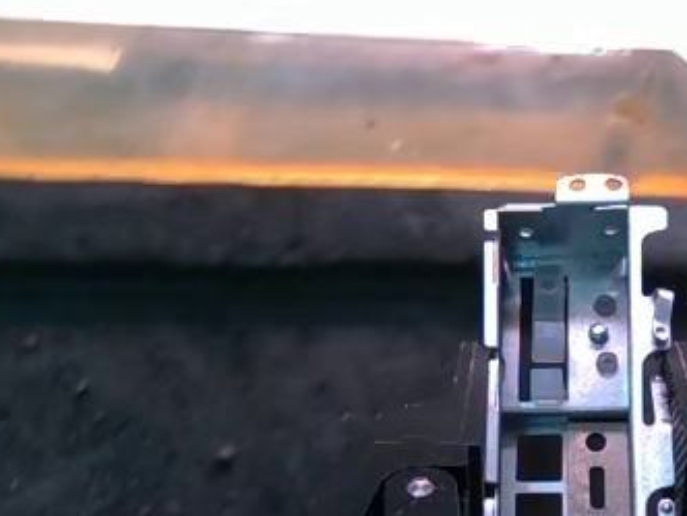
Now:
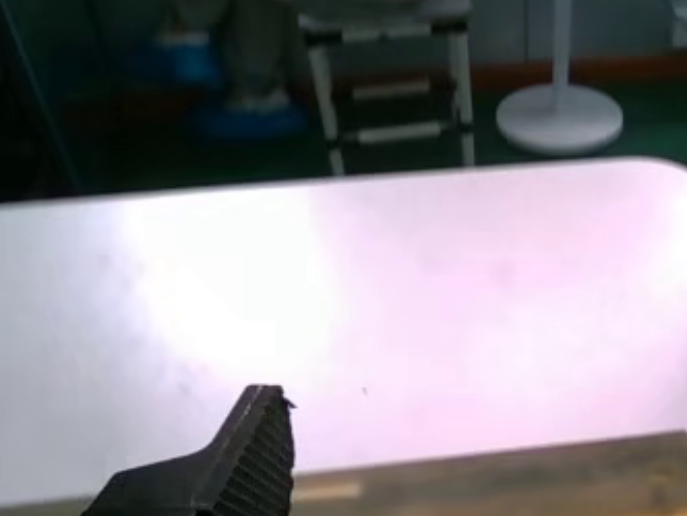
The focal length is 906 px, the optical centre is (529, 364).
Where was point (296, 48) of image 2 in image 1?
out of view
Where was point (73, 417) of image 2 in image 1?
out of view
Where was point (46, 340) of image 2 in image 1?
out of view
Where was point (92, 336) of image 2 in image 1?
out of view
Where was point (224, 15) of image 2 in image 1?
out of view
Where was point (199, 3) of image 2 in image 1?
out of view
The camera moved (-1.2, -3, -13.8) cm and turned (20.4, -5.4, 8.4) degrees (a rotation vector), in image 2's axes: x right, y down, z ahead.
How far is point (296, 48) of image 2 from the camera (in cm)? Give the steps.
Same point in image 1: out of view, so can't triangulate
Depth ≈ 224.0 cm
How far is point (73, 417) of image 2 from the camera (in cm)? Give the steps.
Same point in image 1: out of view, so can't triangulate
Depth ≈ 42.8 cm
